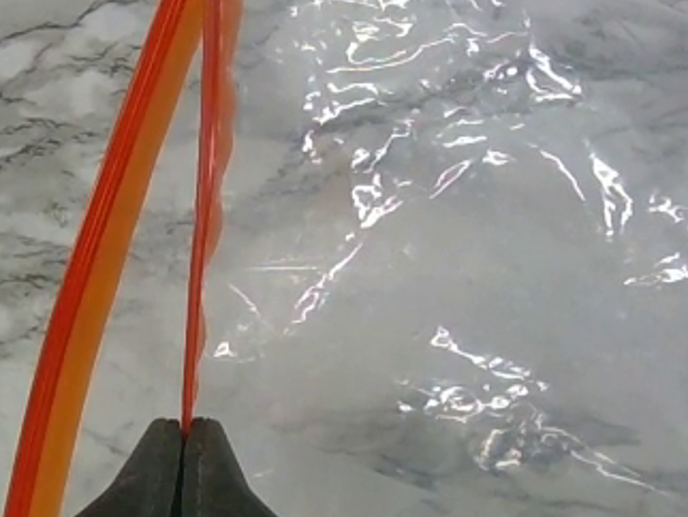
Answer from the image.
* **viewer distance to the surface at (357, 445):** 28.0 cm
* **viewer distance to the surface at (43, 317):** 29.7 cm
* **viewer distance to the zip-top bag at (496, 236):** 28.2 cm
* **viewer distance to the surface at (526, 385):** 27.7 cm
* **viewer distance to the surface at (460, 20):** 29.0 cm
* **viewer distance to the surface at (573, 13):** 28.6 cm
